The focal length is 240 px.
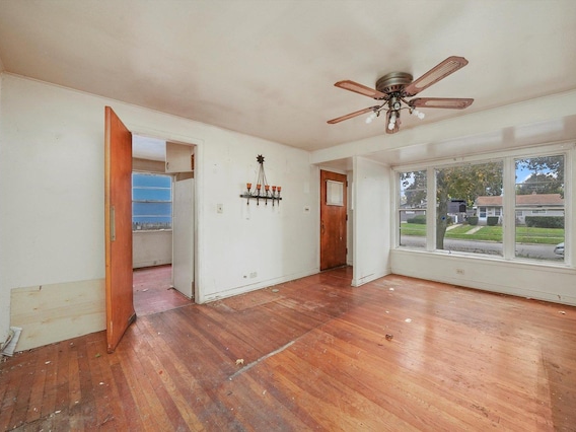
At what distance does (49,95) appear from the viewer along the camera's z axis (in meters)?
2.55

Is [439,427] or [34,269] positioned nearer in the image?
[439,427]

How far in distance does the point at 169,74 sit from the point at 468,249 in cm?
504

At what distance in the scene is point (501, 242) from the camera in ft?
12.4

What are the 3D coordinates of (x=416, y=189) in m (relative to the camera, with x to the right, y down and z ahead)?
(2.63, -0.55, 4.80)

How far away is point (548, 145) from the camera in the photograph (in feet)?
10.8

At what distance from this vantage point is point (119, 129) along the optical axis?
2.56 metres

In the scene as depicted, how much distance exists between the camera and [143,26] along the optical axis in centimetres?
171

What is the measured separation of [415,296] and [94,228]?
4259 mm

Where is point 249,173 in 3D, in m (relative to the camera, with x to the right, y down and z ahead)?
(-0.61, -0.70, 4.07)

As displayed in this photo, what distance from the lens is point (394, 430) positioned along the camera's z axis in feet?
4.60

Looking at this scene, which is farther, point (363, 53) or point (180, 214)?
point (180, 214)

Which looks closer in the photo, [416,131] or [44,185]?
[44,185]

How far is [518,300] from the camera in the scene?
3.33m

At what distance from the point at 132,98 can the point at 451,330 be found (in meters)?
4.35

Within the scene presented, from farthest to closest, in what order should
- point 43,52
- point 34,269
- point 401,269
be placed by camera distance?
1. point 401,269
2. point 34,269
3. point 43,52

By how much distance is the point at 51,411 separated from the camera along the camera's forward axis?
1687 millimetres

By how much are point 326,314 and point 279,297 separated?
90 centimetres

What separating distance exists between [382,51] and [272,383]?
266cm

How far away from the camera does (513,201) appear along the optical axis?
144 inches

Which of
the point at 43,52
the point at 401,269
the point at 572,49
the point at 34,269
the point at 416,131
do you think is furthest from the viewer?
the point at 401,269

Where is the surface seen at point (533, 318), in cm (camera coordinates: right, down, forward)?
(296, 123, 274)

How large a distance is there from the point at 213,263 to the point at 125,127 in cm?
199
